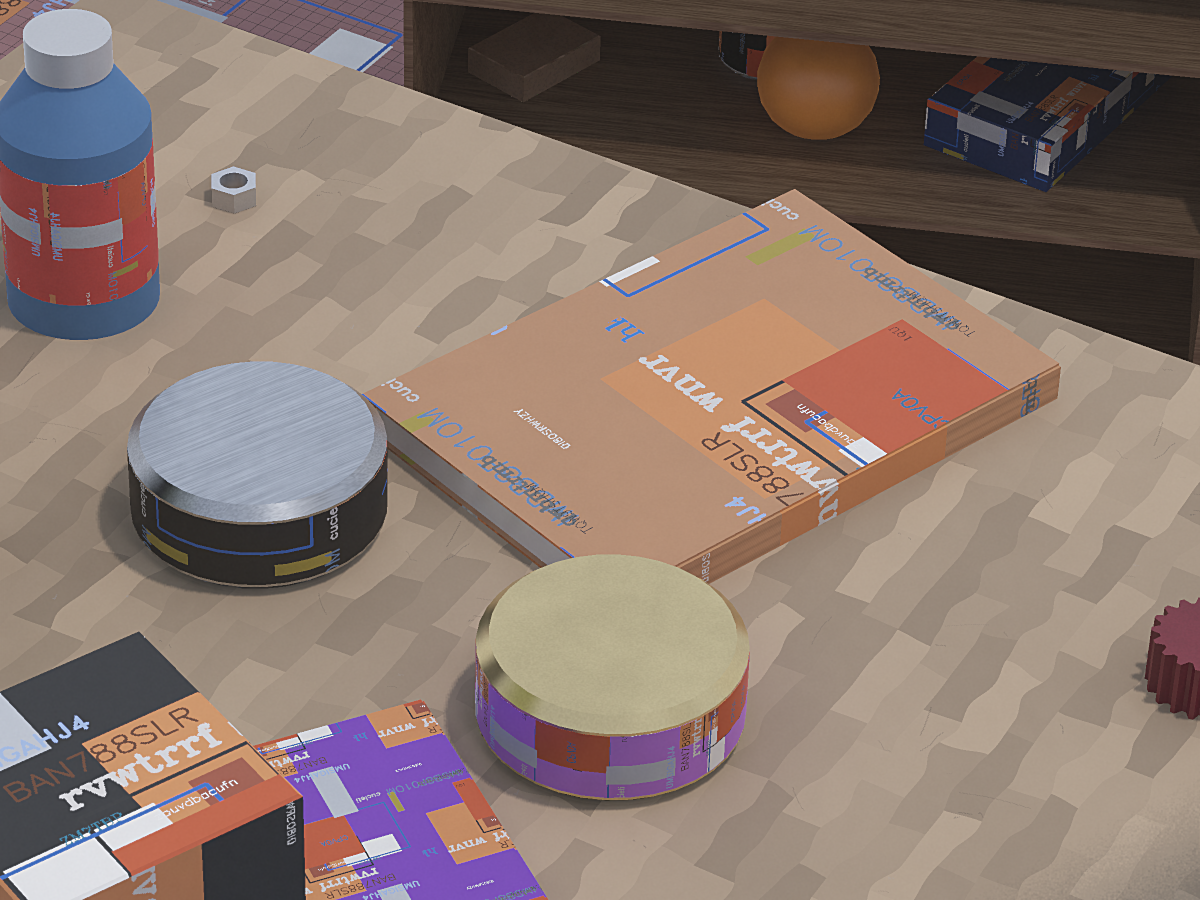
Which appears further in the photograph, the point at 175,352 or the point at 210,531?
the point at 175,352

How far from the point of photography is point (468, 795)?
4.204 ft

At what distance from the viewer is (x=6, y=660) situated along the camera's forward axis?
1.34 meters

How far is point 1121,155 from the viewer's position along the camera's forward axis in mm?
2768

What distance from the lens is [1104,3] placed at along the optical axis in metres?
2.66

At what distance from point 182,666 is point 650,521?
161 mm

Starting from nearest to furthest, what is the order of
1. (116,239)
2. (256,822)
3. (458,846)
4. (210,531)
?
(256,822)
(458,846)
(210,531)
(116,239)

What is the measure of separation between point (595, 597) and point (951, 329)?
0.704ft

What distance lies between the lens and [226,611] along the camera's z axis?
136.2cm

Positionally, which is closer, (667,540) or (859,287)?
(667,540)

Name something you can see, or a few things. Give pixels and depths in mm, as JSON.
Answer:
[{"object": "book", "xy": [713, 396], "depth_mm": 1434}, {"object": "can", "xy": [611, 677], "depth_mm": 1287}]

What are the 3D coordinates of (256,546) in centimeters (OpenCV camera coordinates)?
(-11.1, 3.1, 135.5)

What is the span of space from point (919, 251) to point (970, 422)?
4.870 feet

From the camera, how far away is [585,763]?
1.28 meters

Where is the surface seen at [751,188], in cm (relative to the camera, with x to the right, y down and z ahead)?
(9.8, -16.9, 272.7)

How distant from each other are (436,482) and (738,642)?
0.16 metres

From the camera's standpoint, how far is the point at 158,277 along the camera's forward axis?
1.49 meters

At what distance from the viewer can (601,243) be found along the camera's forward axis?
5.019 feet
